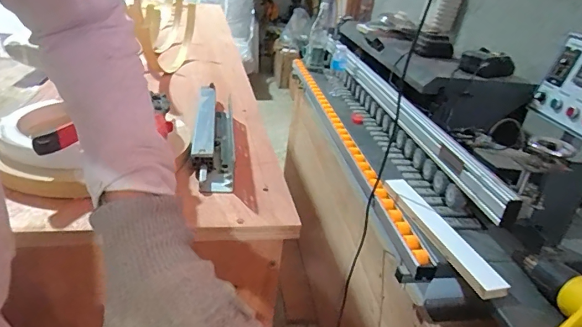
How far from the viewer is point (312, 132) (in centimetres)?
184.8

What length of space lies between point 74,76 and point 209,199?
0.711ft

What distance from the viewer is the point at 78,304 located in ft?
1.545

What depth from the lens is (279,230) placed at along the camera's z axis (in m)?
0.476

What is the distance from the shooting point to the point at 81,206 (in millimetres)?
476

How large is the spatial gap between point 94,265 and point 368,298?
0.809 m

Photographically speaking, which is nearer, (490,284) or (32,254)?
(32,254)

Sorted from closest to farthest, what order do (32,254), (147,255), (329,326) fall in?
1. (147,255)
2. (32,254)
3. (329,326)

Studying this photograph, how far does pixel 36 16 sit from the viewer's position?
0.313m

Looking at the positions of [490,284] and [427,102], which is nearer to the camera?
[490,284]

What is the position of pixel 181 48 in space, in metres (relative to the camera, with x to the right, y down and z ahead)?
(-0.285, -0.301, 1.090)

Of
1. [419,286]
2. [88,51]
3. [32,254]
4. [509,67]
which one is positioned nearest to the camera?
[88,51]

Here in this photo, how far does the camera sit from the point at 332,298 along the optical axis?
60.07 inches

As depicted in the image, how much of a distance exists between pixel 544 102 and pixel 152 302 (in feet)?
3.944

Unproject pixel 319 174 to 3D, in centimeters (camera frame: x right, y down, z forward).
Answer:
(11.3, 4.3, 165.7)

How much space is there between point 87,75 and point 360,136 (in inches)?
40.39

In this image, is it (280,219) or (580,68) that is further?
(580,68)

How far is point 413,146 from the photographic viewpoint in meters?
1.096

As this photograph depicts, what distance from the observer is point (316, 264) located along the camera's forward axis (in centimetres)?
163.6

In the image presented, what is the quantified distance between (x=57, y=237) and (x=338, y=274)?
3.925ft

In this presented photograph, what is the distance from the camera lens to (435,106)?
1.162 meters

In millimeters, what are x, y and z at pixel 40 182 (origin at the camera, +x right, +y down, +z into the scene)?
(-280, 21, 466)

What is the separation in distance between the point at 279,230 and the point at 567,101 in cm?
98.2
